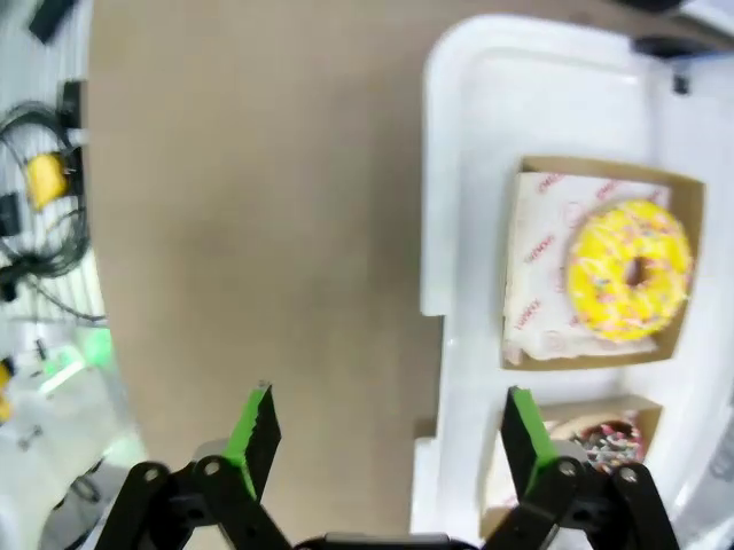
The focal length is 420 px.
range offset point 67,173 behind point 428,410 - 8.0cm
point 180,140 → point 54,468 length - 39.5cm
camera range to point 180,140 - 25.0cm
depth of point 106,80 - 23.7cm
